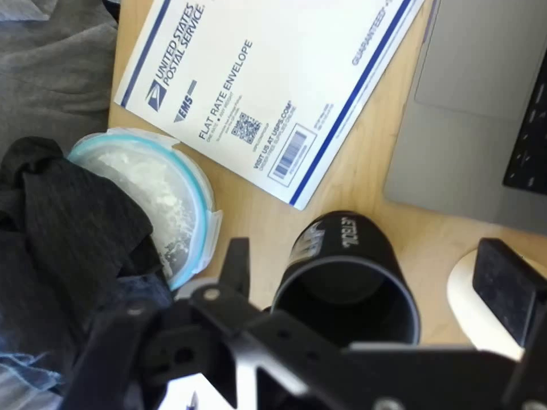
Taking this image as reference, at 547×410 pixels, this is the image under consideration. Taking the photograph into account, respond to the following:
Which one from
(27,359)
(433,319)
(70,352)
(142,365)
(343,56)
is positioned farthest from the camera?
(433,319)

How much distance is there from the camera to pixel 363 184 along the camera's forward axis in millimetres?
439

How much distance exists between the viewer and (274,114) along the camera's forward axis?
43.6 cm

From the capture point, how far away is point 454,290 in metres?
0.422

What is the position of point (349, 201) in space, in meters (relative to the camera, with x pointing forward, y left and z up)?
(0.445, -0.081, 0.004)

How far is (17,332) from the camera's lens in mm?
334

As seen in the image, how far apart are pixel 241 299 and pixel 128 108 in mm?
398

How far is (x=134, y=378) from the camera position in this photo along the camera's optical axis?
3.39 inches

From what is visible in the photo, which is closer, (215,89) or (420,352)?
(420,352)

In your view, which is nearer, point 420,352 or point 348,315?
point 420,352

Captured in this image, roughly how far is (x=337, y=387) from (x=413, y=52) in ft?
1.303

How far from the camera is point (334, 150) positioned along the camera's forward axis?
1.425 ft

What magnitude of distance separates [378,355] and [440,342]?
42.1 cm

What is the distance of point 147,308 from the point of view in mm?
108

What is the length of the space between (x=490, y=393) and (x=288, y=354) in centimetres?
4.1

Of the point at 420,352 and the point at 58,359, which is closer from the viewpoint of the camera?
the point at 420,352

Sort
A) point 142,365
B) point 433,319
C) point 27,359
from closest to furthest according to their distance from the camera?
point 142,365 → point 27,359 → point 433,319

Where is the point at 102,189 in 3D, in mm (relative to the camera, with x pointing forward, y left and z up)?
(376, 152, 14)

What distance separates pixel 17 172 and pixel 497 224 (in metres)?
0.462

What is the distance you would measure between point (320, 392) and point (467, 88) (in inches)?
15.47

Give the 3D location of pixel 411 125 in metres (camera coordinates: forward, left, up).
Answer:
(0.412, -0.137, 0.079)

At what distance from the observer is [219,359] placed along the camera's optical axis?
0.118 metres

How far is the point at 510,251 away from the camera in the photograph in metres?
0.141
